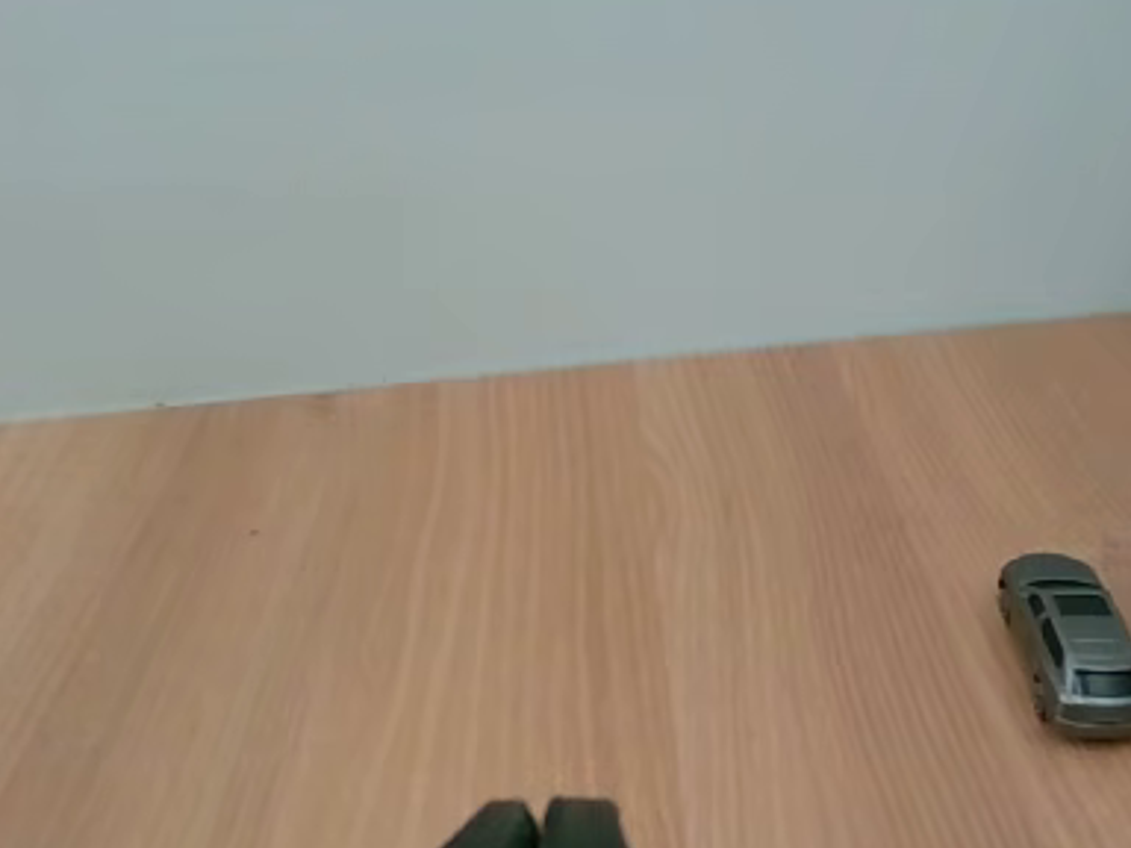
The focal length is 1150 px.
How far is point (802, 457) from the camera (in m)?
0.414
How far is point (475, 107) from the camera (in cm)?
42.1
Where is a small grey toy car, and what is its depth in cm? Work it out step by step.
Position in the image: (1076, 652)
Opposite edges: (1025, 665), (1125, 630)
Span in the image = sqrt((1125 - 1025)**2 + (665 - 630)**2) = 106 px
Actual span ~ 2.7 cm
Distance = focal length * actual span / span in the image = 1150 * 2.7 / 106 = 29.3 cm
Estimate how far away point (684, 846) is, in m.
0.275
